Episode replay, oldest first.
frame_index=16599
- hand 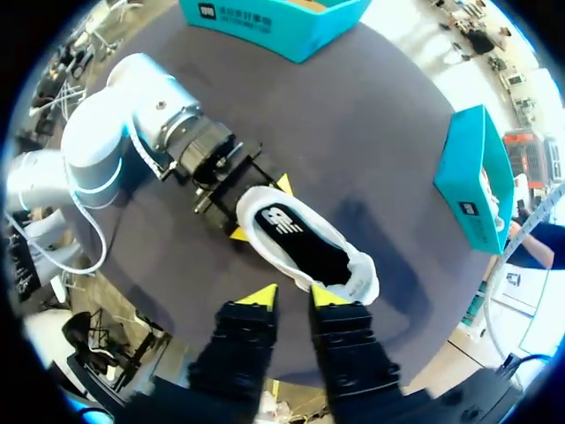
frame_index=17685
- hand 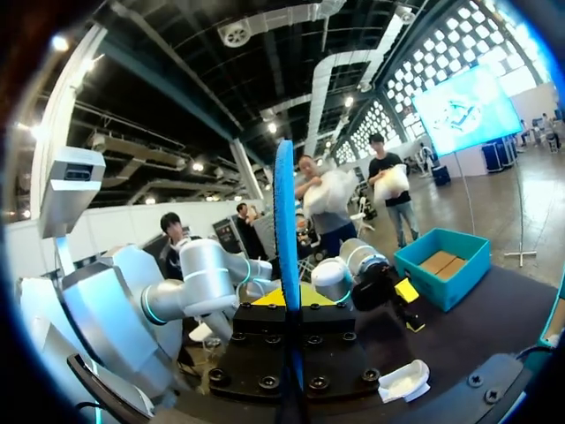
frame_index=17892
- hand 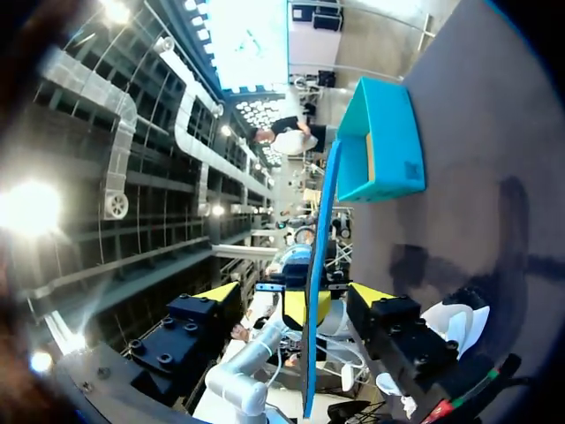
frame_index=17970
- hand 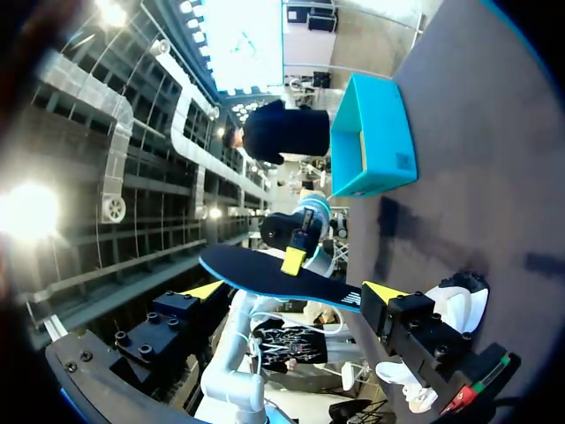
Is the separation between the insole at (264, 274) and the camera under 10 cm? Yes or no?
No.
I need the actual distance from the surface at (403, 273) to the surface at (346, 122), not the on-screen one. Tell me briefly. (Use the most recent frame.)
Best guess: 57.4 cm.
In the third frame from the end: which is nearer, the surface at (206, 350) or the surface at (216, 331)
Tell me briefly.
The surface at (216, 331) is nearer the lens.
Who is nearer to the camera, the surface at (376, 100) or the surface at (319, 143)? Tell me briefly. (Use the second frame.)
Pretty sure it's the surface at (376, 100).
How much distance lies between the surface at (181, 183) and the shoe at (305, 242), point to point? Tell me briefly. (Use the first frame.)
Looks like 23.1 cm.
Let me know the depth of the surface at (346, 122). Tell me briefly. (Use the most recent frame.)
Estimated at 64.3 cm.
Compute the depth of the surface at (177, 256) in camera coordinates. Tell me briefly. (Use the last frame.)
Roughly 445.8 cm from the viewpoint.
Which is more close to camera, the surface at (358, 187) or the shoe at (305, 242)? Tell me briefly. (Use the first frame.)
Closer: the shoe at (305, 242)
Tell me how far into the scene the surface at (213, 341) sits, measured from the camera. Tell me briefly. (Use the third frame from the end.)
187.7 cm or so.
